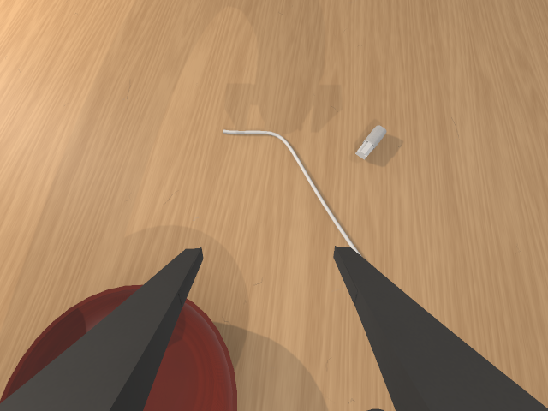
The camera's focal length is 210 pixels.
- nearer item, the bowl near 181,369 vs the point at 512,105: The bowl near 181,369.
- estimated depth of the point at 35,241: 20 centimetres.
- the point at 363,104 camera depth: 25 centimetres.
